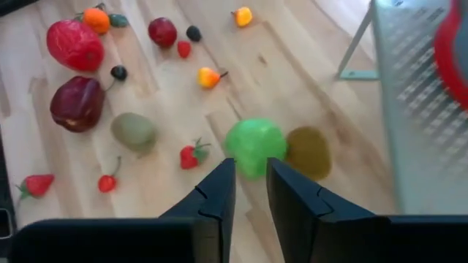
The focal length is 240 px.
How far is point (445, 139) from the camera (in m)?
0.19
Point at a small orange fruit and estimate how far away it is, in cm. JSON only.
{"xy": [243, 14], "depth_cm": 39.6}
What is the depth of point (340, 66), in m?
0.36
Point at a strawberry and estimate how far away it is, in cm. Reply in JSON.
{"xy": [194, 154], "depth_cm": 32.9}
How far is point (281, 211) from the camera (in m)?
0.08
